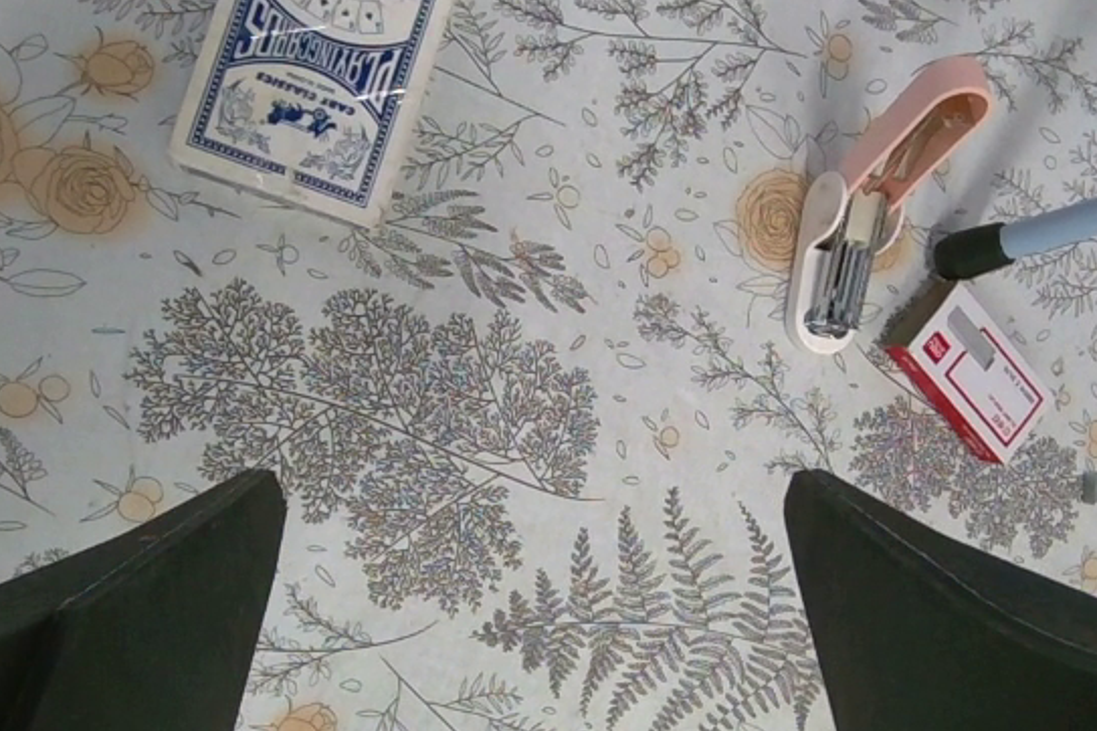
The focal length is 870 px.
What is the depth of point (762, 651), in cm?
33.5
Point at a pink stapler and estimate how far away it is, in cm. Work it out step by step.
Position in the image: (853, 213)
Endpoints: (788, 332), (956, 56)
Apparent span = sqrt((956 - 788)^2 + (332 - 56)^2) = 323 px
Real span ≈ 10.8 cm
Distance = focal length * real span / apparent span = 870 * 10.8 / 323 = 29.1 cm
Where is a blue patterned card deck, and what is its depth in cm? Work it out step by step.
Position in the image: (293, 128)
Endpoints: (213, 19), (423, 91)
Apparent span = sqrt((423 - 213)^2 + (91 - 19)^2) = 222 px
Real span ≈ 6.4 cm
Distance = focal length * real span / apparent span = 870 * 6.4 / 222 = 25.1 cm
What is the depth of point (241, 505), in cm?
12.7
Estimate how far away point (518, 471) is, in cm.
30.6
